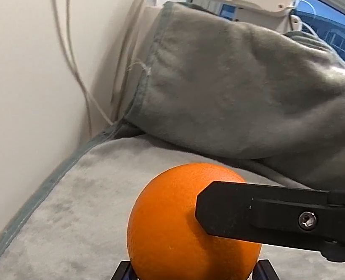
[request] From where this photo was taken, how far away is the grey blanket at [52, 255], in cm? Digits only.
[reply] 17.1
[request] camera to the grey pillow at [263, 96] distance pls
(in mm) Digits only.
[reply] 325
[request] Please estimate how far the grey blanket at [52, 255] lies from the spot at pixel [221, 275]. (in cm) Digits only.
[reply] 14.6
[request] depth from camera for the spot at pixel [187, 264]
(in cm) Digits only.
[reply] 8.8
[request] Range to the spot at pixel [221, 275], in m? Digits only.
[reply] 0.088
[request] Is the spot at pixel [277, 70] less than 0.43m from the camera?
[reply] Yep
